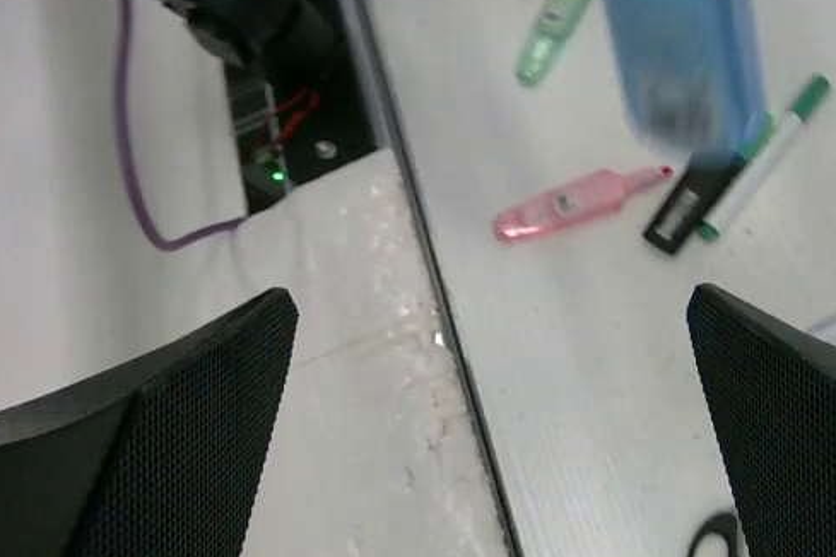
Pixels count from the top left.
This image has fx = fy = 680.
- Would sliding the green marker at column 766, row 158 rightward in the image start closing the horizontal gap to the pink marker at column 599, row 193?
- no
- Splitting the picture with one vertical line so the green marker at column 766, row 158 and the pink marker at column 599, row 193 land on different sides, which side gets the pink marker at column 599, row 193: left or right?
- left
